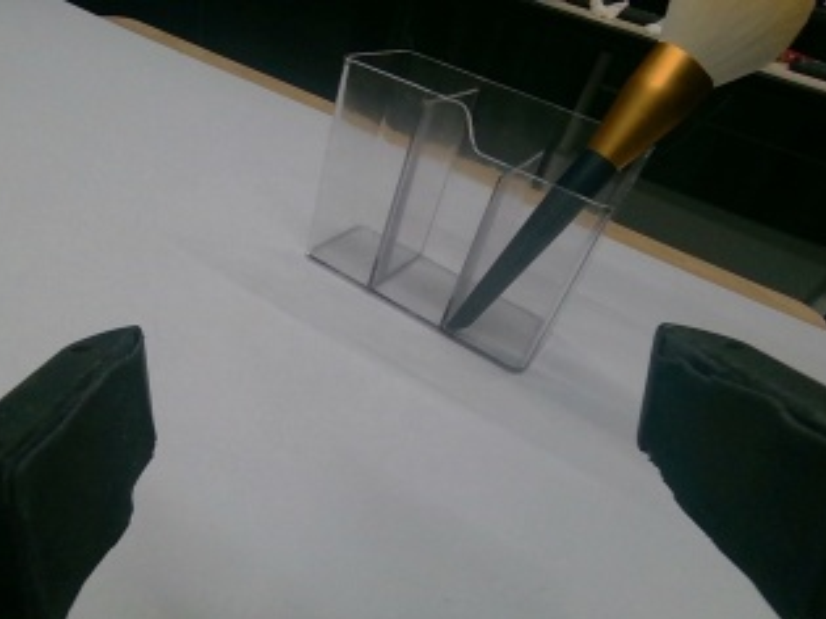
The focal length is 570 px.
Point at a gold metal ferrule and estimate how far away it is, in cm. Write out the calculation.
Location: (667, 85)
Edges: (624, 85), (669, 130)
Size in the image = sqrt((669 - 624)**2 + (130 - 85)**2) = 64 px
True size ~ 2.5 cm
Distance = focal length * true size / size in the image = 570 * 2.5 / 64 = 22.3 cm
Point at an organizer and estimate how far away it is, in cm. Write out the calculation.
Location: (452, 150)
Edges: (334, 124), (584, 264)
Size in the image = sqrt((584 - 334)**2 + (264 - 124)**2) = 287 px
True size ~ 12.3 cm
Distance = focal length * true size / size in the image = 570 * 12.3 / 287 = 24.4 cm
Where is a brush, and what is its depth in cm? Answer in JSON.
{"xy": [727, 35], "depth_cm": 20.8}
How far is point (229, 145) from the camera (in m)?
0.399
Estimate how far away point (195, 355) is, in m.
0.225
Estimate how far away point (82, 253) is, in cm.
26.1
